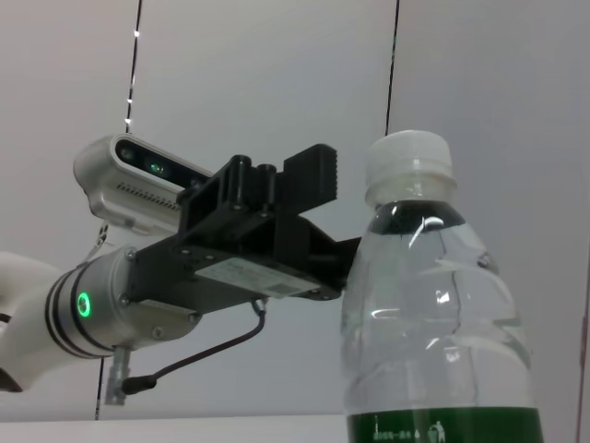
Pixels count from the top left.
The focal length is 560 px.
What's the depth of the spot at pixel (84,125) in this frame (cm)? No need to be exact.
approximately 74 cm
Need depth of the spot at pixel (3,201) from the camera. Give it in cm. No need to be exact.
approximately 71 cm
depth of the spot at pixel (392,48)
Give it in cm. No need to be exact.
approximately 90 cm
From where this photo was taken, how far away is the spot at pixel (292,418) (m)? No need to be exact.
approximately 0.84 m
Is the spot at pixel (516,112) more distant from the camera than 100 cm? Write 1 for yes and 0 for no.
0
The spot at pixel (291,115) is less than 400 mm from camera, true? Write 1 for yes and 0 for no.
0
